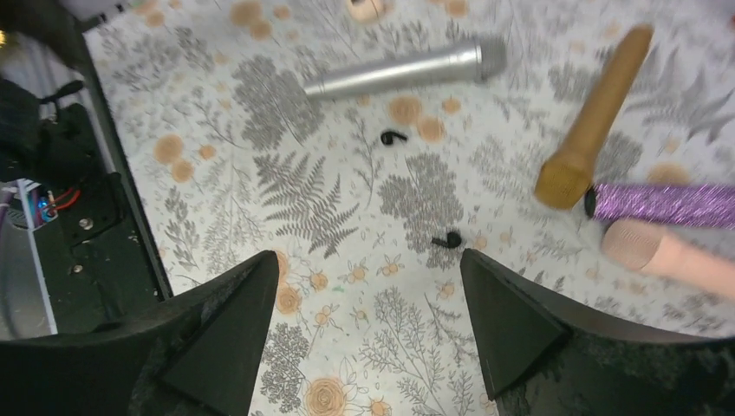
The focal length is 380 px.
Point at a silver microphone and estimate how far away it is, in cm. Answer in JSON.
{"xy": [471, 60], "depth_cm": 40.9}
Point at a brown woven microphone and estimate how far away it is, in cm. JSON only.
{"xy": [565, 175], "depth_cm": 35.5}
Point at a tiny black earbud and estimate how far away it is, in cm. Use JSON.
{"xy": [389, 134], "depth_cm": 42.9}
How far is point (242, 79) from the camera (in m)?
0.491
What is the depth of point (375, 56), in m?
0.472
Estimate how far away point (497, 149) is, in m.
0.416
